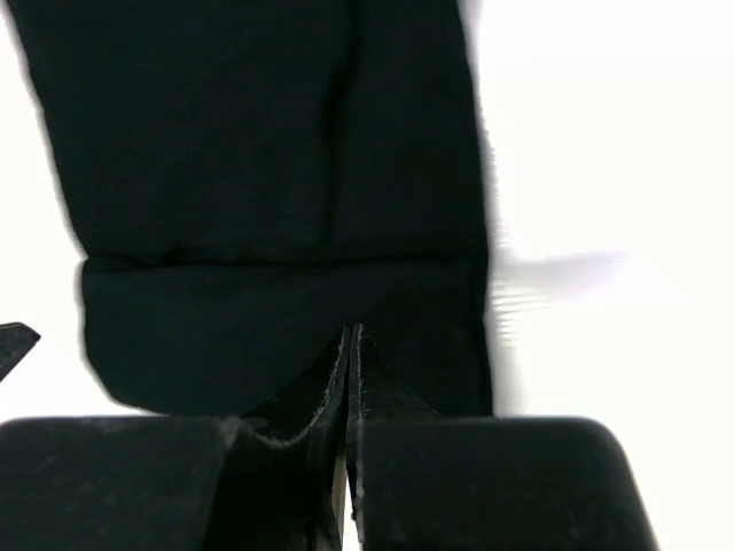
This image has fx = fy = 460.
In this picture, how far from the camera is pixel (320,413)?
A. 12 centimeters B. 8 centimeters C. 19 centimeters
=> B.
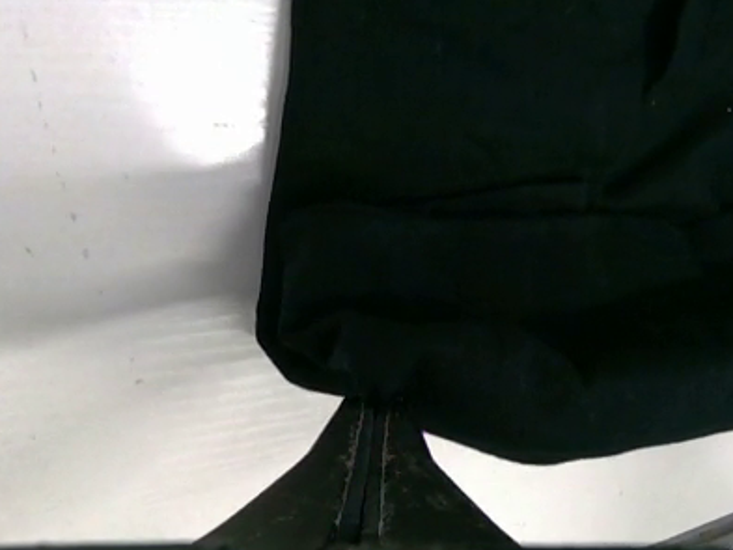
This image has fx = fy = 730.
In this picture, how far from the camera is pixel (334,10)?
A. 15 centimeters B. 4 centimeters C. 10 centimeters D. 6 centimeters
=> A.
